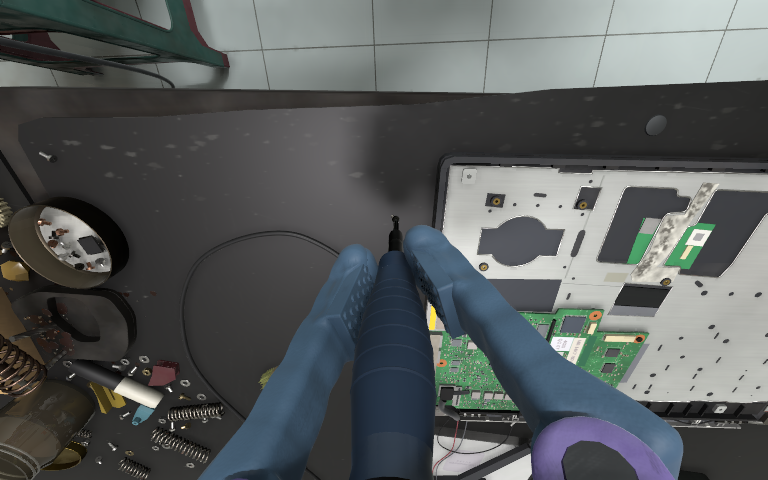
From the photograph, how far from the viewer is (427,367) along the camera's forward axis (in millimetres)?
79

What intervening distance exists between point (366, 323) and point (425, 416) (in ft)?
0.102

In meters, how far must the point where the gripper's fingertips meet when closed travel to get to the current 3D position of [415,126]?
0.096

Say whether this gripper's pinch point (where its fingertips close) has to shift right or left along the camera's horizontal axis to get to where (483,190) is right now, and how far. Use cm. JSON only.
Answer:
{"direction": "right", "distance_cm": 5.7}

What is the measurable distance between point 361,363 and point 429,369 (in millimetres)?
17

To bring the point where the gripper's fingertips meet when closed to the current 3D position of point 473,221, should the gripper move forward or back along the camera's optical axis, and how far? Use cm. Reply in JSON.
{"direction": "forward", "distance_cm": 6.8}

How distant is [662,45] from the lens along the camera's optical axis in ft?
2.619

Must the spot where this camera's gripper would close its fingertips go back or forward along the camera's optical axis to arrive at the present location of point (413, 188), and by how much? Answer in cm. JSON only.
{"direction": "forward", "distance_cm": 7.0}

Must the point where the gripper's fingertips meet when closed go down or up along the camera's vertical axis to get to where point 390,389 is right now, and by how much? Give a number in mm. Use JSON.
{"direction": "down", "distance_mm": 23}

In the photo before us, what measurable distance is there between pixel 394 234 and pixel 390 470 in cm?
10.8

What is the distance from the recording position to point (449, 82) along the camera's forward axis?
845 mm

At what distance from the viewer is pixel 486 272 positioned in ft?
0.723

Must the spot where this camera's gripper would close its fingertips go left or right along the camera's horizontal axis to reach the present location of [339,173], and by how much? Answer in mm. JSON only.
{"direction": "left", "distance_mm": 33}

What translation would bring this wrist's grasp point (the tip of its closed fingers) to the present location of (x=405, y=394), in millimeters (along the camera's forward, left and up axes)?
(-66, 0, -24)

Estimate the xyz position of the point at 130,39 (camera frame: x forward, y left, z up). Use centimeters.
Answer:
(55.4, 45.0, 35.6)

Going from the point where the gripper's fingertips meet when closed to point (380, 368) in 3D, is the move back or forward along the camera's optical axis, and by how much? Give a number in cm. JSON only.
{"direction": "back", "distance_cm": 6.1}

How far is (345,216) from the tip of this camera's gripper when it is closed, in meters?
0.090

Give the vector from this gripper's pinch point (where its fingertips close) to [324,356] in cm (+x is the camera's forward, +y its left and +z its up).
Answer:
(-4.1, 2.3, -2.5)

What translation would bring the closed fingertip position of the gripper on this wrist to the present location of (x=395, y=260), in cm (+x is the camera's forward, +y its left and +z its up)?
(-1.1, 0.0, 0.2)

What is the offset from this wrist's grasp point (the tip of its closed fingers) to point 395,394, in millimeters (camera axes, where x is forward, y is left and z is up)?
(-67, 2, -24)
